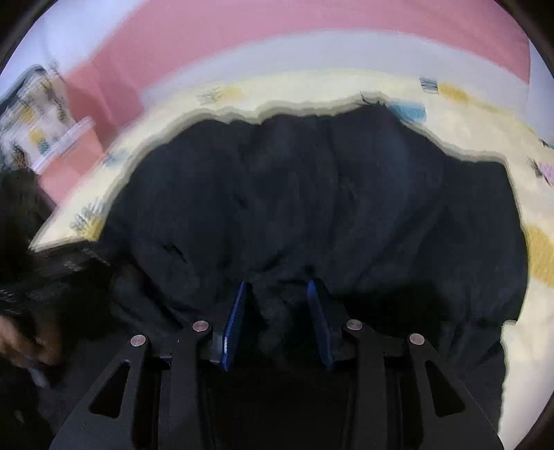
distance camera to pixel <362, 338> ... 6.7 cm.
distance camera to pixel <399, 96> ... 38.0 cm.
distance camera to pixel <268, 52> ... 51.7 cm.
